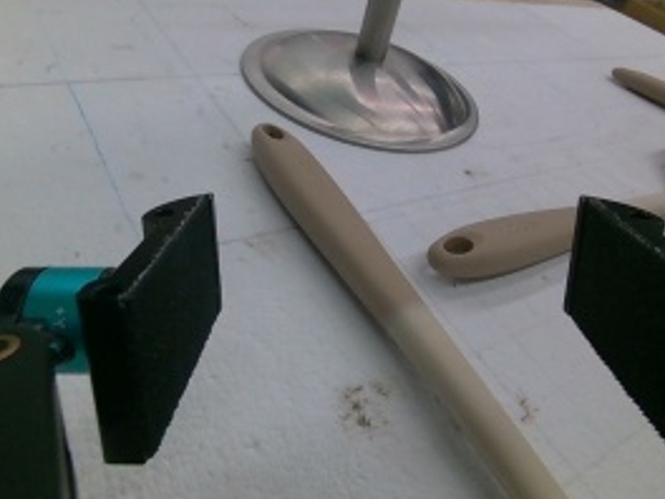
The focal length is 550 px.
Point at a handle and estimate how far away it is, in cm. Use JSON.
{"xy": [328, 220], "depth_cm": 20.5}
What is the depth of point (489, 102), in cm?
36.7
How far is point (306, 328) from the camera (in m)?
0.183
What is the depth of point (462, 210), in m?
0.259
